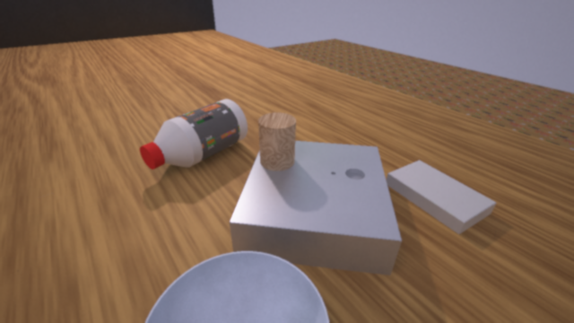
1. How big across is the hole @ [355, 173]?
~2 cm
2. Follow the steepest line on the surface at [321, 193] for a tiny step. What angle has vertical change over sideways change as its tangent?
~0°
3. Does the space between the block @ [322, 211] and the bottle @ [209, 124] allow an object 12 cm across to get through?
no
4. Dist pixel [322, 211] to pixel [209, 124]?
~19 cm
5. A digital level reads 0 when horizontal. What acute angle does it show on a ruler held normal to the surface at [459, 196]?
~90°
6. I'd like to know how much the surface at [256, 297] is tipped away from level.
~42°
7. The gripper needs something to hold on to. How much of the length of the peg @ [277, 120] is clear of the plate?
~5 cm
